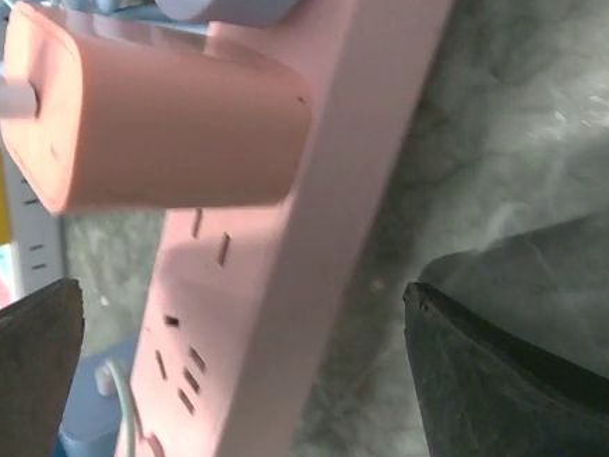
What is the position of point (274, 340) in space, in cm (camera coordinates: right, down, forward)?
(-0.7, 2.4, 13.2)

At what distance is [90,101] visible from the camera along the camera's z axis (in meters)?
0.082

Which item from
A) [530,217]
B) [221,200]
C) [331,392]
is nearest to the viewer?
[221,200]

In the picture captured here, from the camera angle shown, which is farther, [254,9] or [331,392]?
[331,392]

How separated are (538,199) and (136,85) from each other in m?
0.083

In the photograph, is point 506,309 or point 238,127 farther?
point 506,309

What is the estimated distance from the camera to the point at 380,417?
17.8 cm

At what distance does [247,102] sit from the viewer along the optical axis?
10.0cm

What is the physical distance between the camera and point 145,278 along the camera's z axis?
27.5 cm

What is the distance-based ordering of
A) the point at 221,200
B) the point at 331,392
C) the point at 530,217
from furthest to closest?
the point at 331,392 > the point at 530,217 > the point at 221,200

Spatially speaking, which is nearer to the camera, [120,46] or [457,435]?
[120,46]

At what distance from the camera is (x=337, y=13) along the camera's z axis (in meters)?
0.103

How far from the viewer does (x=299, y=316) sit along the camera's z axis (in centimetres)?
13.2

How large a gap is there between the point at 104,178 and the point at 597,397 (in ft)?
0.244

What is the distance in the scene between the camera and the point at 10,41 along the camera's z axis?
102mm

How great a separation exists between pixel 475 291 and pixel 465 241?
0.012m

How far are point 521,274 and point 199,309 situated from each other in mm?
72

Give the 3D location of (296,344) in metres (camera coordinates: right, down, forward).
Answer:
(-0.002, 0.026, 0.136)

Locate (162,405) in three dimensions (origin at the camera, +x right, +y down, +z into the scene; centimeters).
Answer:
(-3.7, 4.6, 15.7)

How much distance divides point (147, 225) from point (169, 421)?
121 mm

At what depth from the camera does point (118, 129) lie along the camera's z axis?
3.39 inches

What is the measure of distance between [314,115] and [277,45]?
0.051 feet

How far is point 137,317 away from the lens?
293 millimetres
